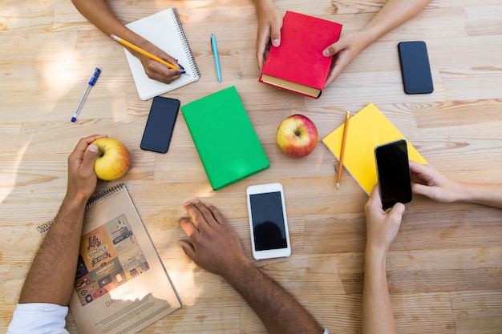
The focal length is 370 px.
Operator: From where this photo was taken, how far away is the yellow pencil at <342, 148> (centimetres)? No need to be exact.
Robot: 83 cm
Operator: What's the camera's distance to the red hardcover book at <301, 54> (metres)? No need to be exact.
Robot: 0.84 m
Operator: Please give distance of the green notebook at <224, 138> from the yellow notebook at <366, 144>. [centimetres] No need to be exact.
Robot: 32 cm
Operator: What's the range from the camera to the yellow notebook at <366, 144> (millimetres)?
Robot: 842 mm
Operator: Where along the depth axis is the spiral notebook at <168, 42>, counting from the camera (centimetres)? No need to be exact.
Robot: 91 cm
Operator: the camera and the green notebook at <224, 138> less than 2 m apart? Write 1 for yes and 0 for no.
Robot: 1
